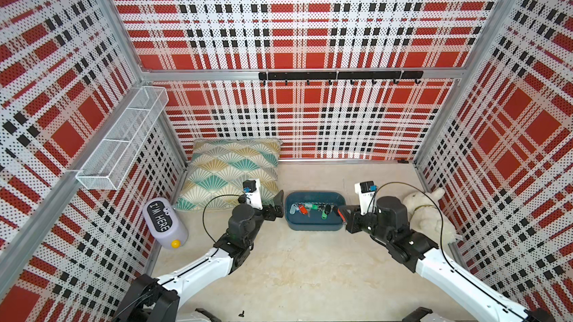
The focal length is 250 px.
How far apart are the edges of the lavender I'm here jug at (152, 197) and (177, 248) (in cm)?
23.3
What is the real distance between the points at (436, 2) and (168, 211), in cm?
113.4
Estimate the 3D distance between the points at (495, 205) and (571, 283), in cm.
27.4
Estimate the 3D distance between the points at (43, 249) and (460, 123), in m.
1.358
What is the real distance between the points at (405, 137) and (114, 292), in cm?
131.0
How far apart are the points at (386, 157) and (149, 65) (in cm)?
110.8
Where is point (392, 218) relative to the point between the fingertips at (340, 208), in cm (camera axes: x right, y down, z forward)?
8.1, 0.3, -20.8
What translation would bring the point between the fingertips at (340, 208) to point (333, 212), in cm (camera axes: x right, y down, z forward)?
1.9, 3.9, 25.6
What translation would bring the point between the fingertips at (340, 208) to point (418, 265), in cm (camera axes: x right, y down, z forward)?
12.0, 9.8, -25.0
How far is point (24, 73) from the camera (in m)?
0.532
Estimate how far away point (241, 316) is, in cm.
79.6
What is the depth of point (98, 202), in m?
0.728
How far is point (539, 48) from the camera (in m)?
0.666
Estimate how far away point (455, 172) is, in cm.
101.0
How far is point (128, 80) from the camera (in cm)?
87.6
